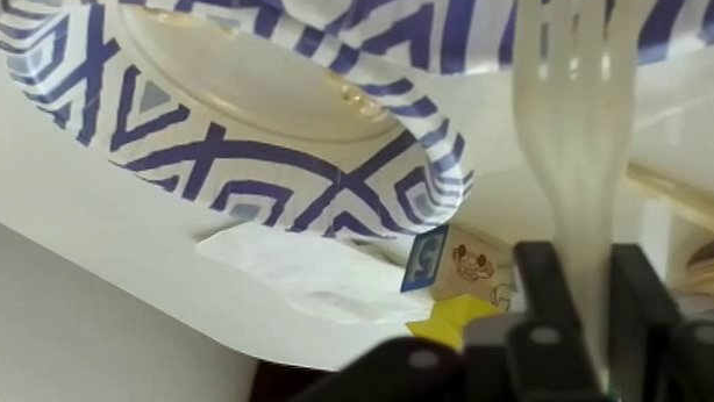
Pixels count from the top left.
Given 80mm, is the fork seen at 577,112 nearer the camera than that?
nope
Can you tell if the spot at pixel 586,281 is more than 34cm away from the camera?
nope
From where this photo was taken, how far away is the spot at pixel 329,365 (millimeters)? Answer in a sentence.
Looking through the camera, the spot at pixel 329,365 is about 738mm away.
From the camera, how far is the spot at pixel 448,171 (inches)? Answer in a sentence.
Looking through the camera, the spot at pixel 448,171 is about 10.0in away.
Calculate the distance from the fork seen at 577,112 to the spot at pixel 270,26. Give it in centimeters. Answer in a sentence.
The straight-line distance between the fork seen at 577,112 and the spot at pixel 270,26 is 7.9cm.
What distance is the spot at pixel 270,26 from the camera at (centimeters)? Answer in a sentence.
From the viewpoint of this photo, the spot at pixel 270,26 is 20.9cm away.
